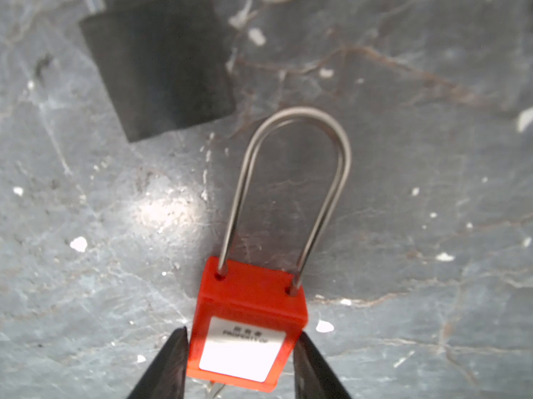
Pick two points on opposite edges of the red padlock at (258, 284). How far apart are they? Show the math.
Physical span ≈ 10.1 cm
Edges: (231, 384), (308, 107)
Apparent span = sqrt((308 - 231)^2 + (384 - 107)^2) = 288 px
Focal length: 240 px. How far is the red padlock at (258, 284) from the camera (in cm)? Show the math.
Depth = focal length * physical span / apparent span = 240 * 10.1 / 288 = 8.4 cm
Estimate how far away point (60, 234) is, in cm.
9.8
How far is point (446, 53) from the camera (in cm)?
6.4
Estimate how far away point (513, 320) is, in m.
0.10
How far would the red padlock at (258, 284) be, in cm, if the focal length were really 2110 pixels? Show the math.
Depth = focal length * physical span / apparent span = 2110 * 10.1 / 288 = 74.0 cm
